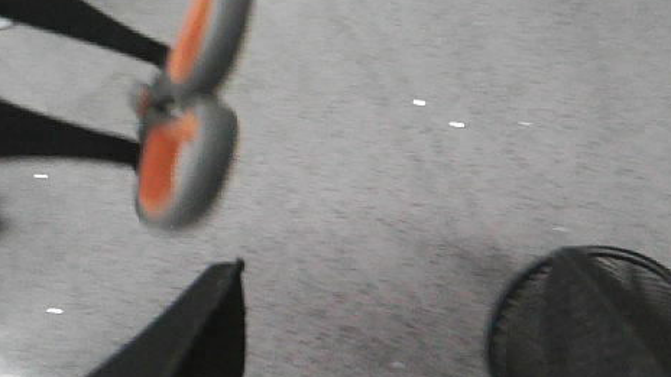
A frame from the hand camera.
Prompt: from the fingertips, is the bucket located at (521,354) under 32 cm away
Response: Yes.

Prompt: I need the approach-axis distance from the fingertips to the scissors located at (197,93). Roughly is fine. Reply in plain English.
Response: Something like 11 cm.

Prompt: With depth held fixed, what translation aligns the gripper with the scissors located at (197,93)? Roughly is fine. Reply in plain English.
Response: Roughly 6 cm to the left and 0 cm up.

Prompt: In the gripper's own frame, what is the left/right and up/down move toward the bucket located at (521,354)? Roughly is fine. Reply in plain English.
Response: The in-plane displacement from the gripper axis to the bucket located at (521,354) amounts to 6 cm to the right and 14 cm down.

